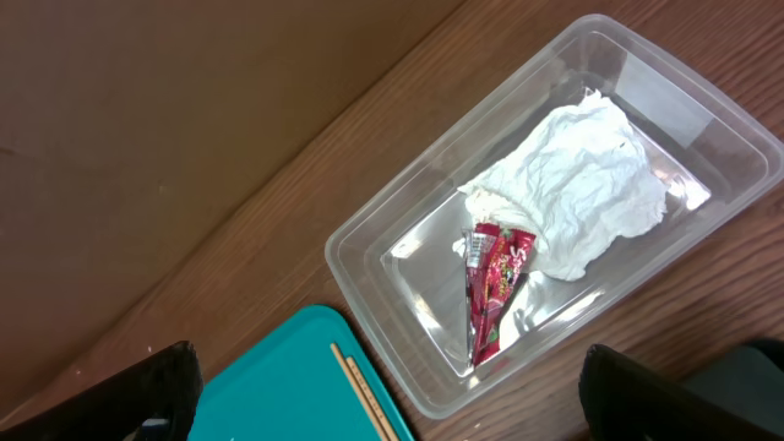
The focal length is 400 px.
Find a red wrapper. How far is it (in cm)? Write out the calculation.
Pixel: (499, 250)
Opposite edges: (469, 339), (505, 230)
Apparent size = sqrt((505 - 469)^2 + (339 - 230)^2) = 115 px
True size: about 10.8 cm
Distance from the camera = focal length * true size / apparent size = 400 * 10.8 / 115 = 37.6 cm
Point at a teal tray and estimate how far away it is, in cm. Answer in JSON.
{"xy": [282, 397], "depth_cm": 48.2}
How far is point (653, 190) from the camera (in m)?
0.359
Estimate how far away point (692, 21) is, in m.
0.385
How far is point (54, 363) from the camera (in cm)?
62.7
